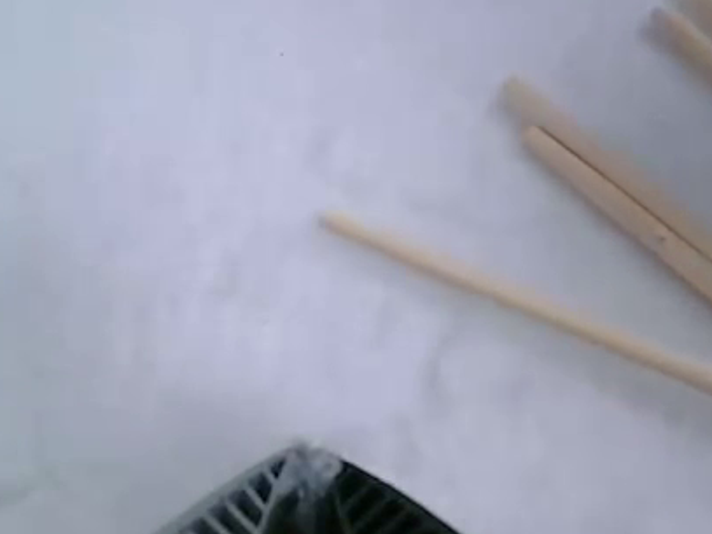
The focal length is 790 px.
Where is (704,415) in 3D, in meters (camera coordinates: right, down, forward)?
(0.066, 0.028, 0.148)

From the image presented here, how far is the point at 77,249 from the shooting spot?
18.3 cm

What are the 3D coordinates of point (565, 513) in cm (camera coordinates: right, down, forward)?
(3.9, 4.6, 14.4)

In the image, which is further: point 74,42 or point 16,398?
point 74,42

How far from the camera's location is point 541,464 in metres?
0.15

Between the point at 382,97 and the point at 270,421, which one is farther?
the point at 382,97

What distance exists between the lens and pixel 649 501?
0.14 m

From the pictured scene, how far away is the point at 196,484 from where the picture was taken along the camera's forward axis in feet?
0.51

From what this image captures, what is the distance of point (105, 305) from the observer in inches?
6.93

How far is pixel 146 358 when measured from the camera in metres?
0.17

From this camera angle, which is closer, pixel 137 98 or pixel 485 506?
pixel 485 506

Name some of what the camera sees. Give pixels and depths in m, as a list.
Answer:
- table (56,165): 0.195 m
- single chopstick (583,333): 0.158 m

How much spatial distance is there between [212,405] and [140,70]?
92 mm

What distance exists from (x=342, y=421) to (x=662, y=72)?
0.11 m

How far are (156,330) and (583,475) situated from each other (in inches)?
3.67

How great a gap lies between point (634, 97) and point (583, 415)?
74 millimetres

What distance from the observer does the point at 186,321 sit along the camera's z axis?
0.563 ft

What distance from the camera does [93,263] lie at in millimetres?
181
